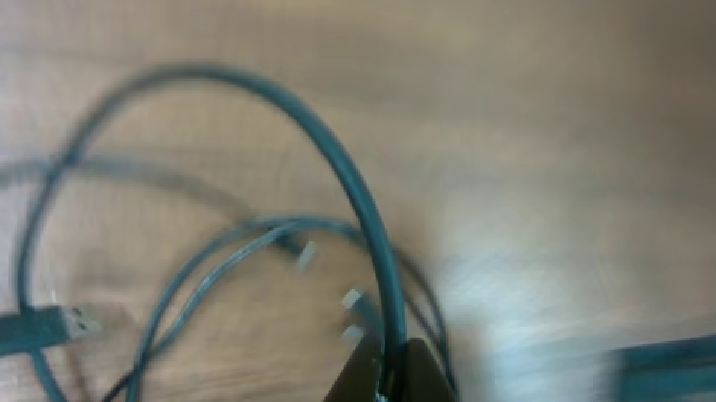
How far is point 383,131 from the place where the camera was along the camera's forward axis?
296 millimetres

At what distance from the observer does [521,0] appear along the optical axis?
0.377 m

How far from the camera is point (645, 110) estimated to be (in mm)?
422

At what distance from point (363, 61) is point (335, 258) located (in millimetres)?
121

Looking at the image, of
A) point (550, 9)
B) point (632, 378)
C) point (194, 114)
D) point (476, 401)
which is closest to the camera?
point (632, 378)

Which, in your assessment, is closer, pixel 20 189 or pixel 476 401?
pixel 20 189

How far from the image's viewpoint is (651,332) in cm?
36.7

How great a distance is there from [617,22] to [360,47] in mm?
280

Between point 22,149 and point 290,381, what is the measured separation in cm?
15.6

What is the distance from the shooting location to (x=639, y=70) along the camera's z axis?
43.1 cm

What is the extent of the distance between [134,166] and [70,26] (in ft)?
0.232

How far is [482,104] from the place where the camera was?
336 millimetres

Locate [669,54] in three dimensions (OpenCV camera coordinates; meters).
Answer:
(0.310, -0.146, 0.461)

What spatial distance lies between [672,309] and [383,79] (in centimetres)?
30.3

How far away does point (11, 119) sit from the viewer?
21.7 centimetres

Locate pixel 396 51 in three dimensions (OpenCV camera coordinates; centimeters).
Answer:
(2.5, -9.6, 31.2)

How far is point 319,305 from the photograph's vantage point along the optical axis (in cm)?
25.8

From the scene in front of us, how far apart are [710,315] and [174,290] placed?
0.431 m

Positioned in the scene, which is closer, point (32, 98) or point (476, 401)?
point (32, 98)

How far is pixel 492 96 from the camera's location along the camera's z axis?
34.2cm

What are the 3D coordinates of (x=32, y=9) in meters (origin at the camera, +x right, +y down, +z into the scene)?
(-0.144, -0.085, 0.229)

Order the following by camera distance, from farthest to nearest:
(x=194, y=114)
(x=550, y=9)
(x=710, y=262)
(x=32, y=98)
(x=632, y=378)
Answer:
1. (x=710, y=262)
2. (x=550, y=9)
3. (x=194, y=114)
4. (x=32, y=98)
5. (x=632, y=378)

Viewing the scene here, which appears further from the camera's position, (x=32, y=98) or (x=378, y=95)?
(x=378, y=95)
